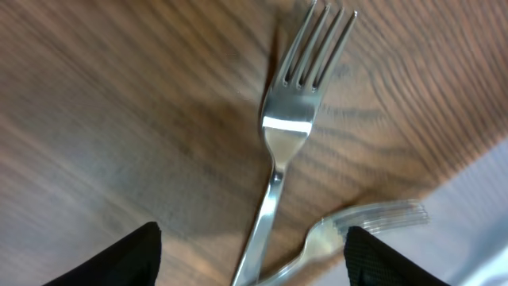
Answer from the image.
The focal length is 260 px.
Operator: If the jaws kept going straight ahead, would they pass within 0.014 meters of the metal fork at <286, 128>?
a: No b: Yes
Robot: a: No
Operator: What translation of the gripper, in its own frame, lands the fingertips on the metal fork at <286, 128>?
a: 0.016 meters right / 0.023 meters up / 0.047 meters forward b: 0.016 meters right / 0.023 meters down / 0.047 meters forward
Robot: a: 0.016 meters right / 0.023 meters up / 0.047 meters forward
